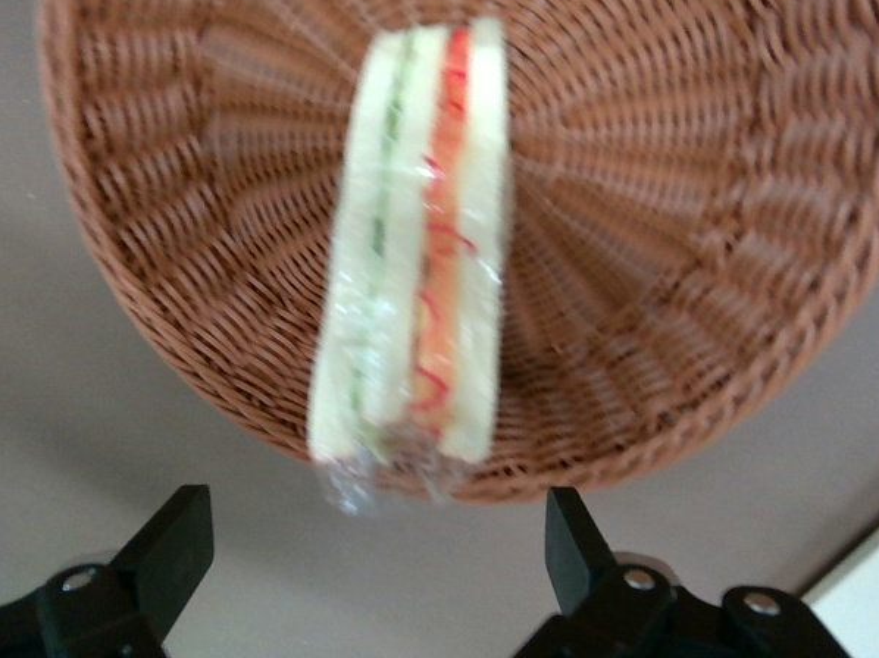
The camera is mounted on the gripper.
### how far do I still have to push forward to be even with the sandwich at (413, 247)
I'd say 0.5 in.

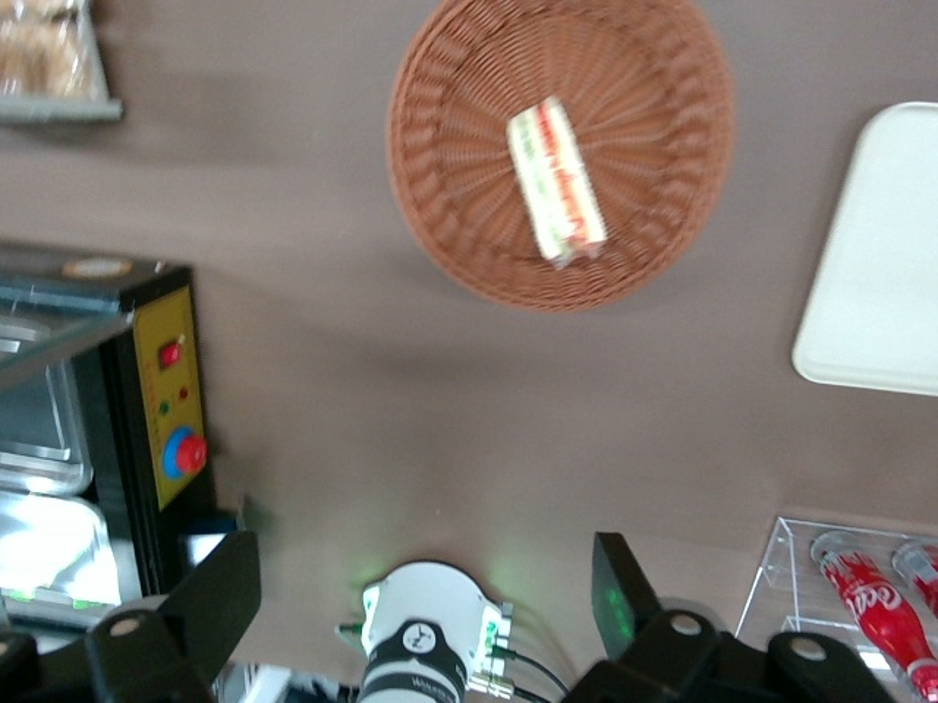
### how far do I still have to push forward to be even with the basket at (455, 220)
I'd say 16.6 in.

